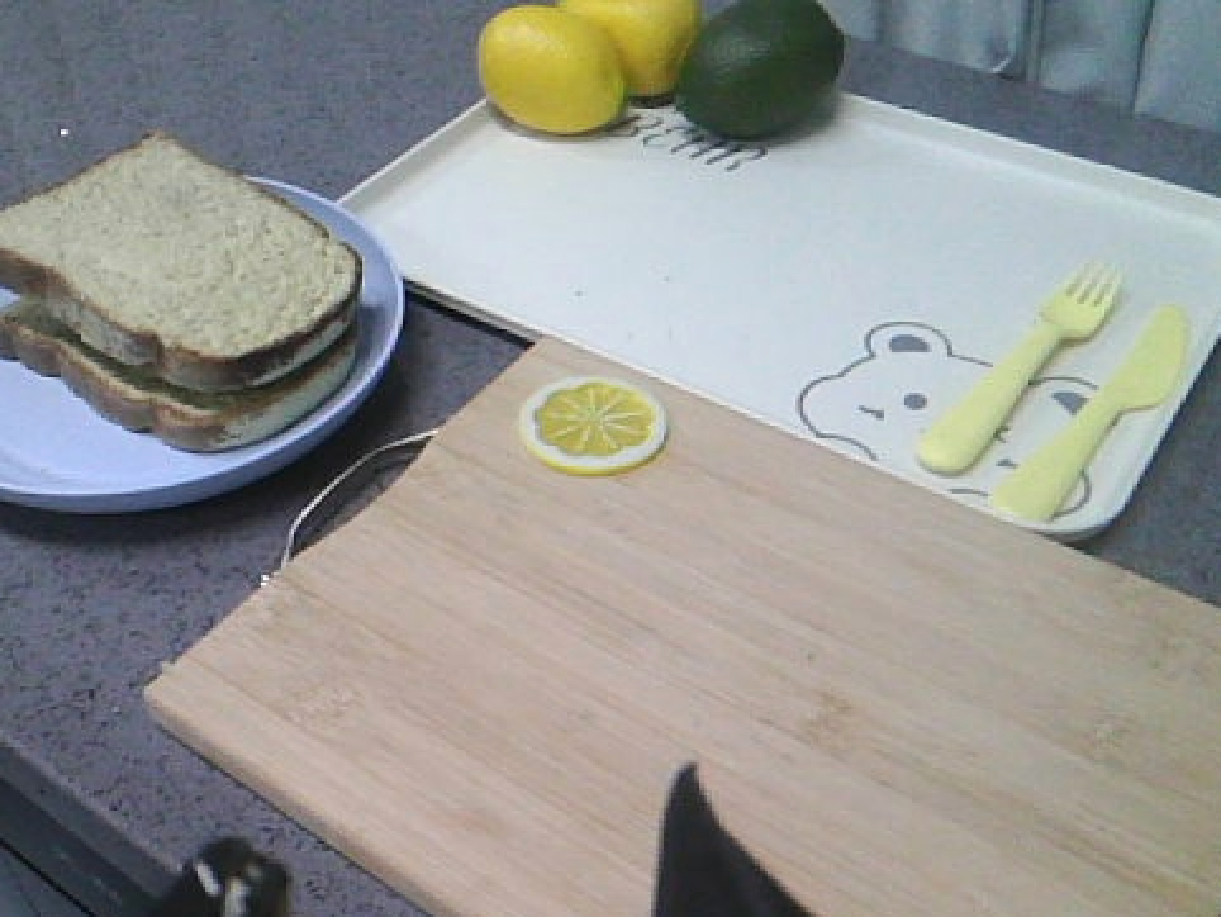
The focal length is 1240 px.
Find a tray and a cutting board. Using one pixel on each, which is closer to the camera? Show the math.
Tray: at (725, 241), depth ≈ 60.1 cm
Cutting board: at (776, 687), depth ≈ 40.3 cm
Depths: 40.3 < 60.1
Closer to the camera: cutting board
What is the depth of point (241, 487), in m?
0.501
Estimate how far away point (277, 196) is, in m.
0.547
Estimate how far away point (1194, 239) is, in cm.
58.7
